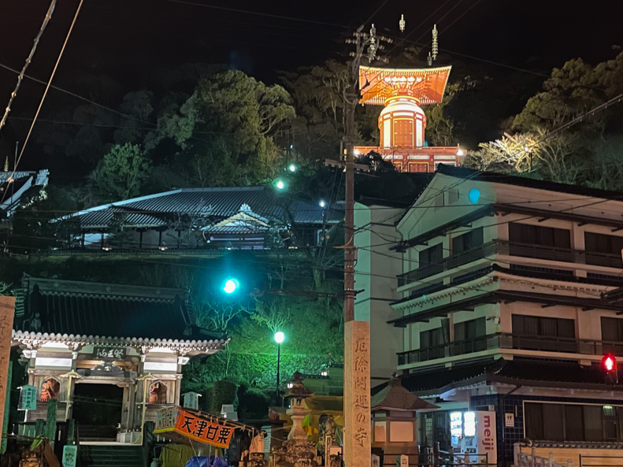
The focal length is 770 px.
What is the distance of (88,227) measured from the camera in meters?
48.4

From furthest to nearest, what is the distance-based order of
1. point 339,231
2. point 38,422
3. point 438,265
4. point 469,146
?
point 469,146
point 339,231
point 438,265
point 38,422

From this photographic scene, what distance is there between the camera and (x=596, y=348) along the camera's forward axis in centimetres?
3264

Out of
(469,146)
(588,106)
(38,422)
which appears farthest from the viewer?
(469,146)

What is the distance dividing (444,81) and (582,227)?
28567 mm

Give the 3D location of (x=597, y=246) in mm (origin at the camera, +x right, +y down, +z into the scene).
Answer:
(12959, 569, 34568)

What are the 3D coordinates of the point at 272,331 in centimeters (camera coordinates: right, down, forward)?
(-185, 470, 3731)

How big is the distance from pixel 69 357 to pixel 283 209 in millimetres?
21842

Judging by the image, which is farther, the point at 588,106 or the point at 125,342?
the point at 588,106

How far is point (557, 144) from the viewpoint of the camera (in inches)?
1955

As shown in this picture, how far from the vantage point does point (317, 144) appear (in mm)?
56818

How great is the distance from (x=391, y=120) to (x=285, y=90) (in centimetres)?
868

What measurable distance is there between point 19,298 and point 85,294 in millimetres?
3815

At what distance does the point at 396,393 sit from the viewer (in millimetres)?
22677

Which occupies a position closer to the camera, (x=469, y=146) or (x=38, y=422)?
(x=38, y=422)

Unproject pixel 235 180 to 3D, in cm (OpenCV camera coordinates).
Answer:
(-569, -398, 5885)

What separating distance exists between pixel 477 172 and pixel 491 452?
494 inches

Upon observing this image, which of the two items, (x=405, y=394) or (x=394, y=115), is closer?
(x=405, y=394)

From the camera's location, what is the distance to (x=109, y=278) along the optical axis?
41404 millimetres

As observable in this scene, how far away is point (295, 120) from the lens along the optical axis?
2374 inches

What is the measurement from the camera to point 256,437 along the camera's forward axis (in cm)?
2504

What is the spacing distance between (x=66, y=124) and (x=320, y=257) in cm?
3666

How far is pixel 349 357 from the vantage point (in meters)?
19.7
